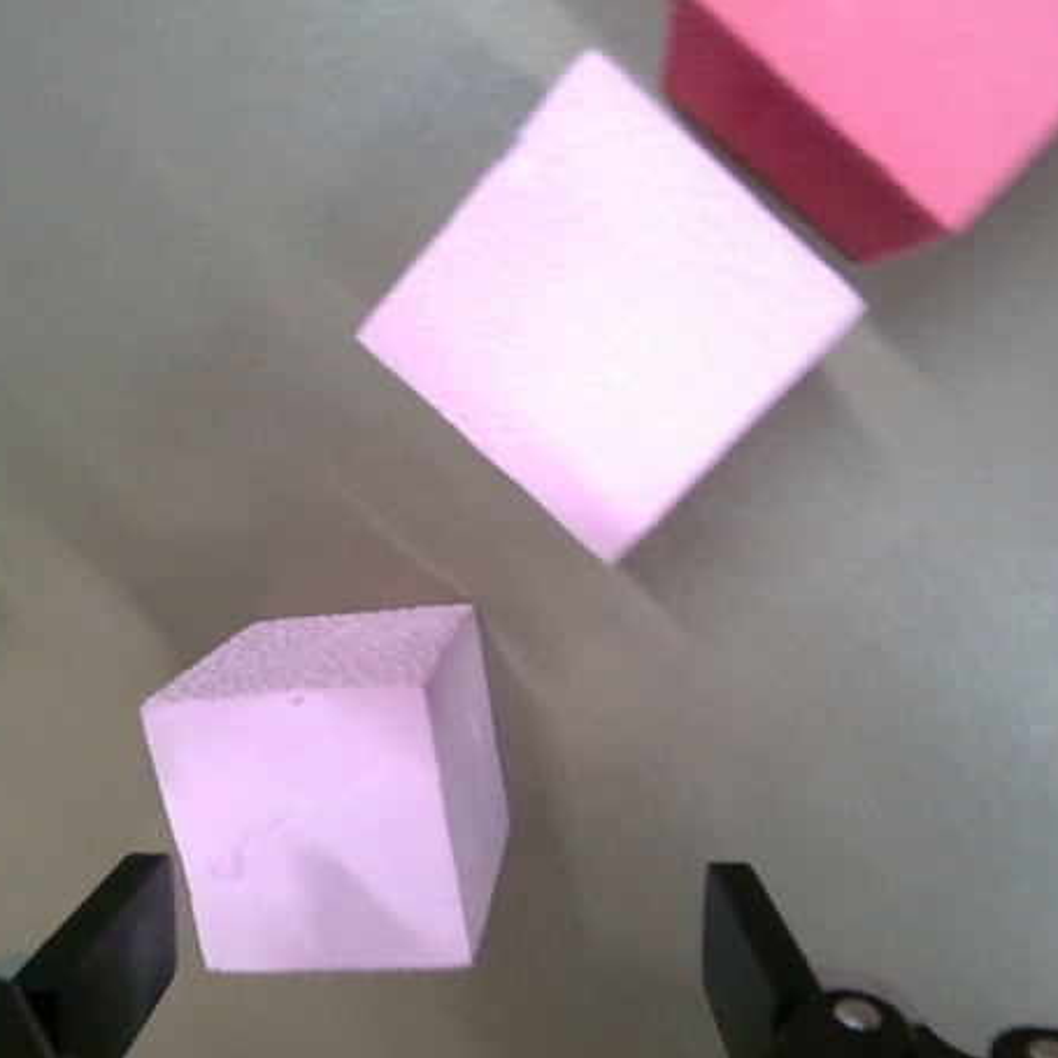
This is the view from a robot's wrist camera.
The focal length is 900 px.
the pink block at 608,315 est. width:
5.9 cm
